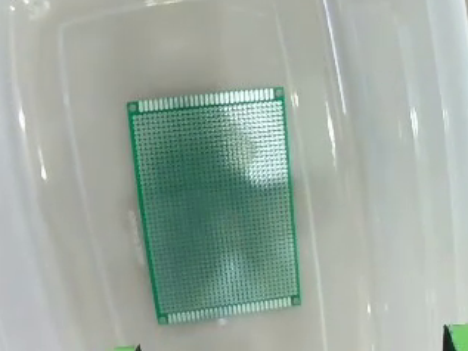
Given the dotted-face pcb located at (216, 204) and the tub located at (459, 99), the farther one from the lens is the dotted-face pcb.
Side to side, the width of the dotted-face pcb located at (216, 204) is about 3.3 in.
